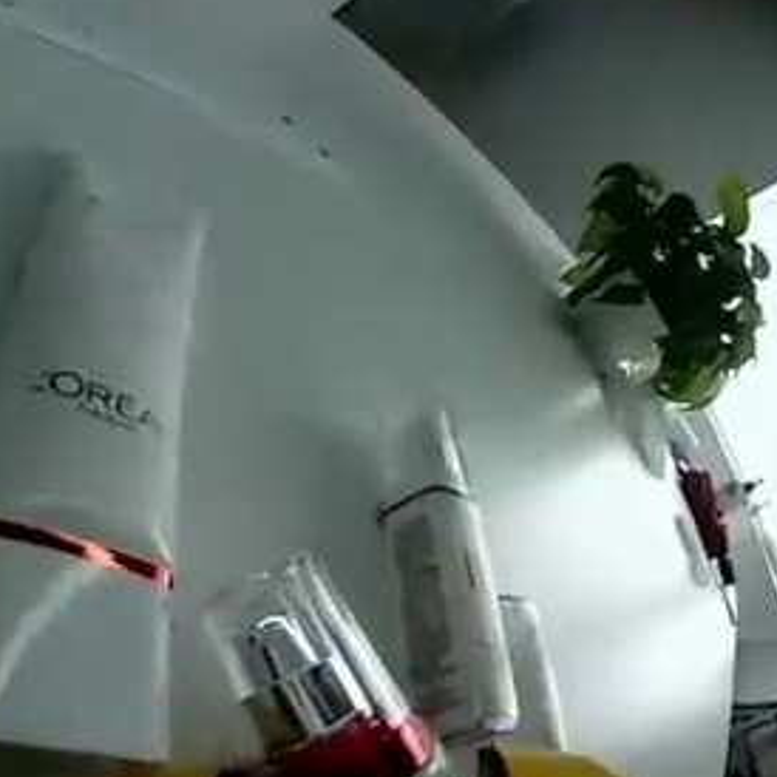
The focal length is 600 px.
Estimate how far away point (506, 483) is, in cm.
33.0
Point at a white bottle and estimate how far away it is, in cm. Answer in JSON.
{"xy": [460, 684], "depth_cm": 17.4}
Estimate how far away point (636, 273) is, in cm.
72.8
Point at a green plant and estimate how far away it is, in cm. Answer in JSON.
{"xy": [650, 250], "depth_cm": 71.9}
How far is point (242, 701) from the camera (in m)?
0.110
